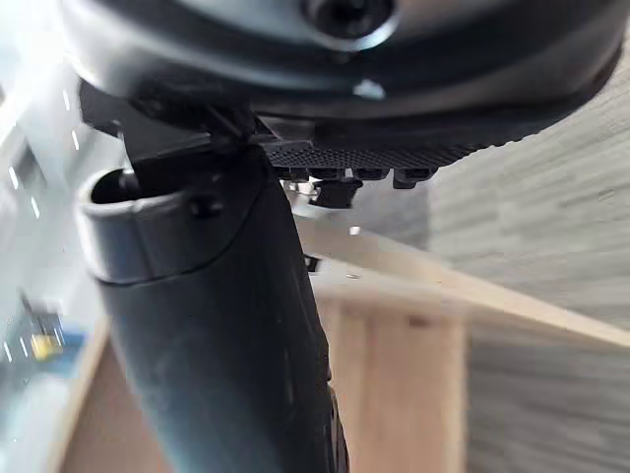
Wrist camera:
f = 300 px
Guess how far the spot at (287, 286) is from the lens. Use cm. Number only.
6.3
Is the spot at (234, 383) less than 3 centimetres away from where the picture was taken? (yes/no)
No.
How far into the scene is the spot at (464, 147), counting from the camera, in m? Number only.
0.065
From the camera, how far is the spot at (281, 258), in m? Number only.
0.061
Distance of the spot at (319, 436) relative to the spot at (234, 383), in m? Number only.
0.032
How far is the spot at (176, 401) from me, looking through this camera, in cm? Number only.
5.5
